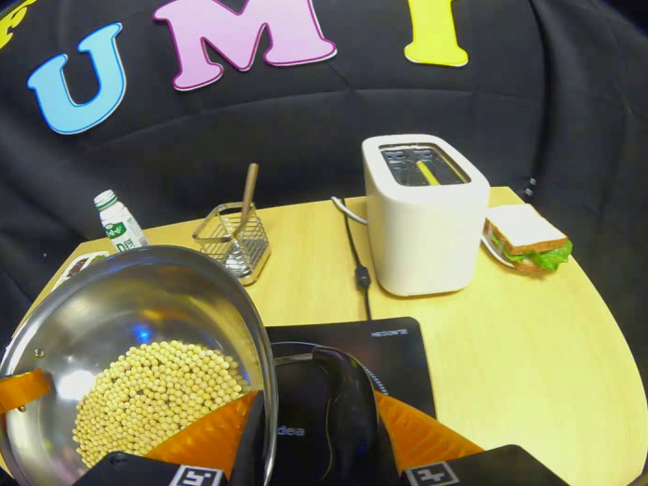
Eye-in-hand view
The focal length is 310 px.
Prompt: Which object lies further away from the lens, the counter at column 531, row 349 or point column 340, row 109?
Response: point column 340, row 109

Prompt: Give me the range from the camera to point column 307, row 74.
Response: 54.8 cm

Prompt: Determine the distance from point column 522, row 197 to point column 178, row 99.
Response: 97.9 cm

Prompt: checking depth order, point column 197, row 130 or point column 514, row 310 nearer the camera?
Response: point column 514, row 310

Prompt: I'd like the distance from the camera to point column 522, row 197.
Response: 75.8 cm

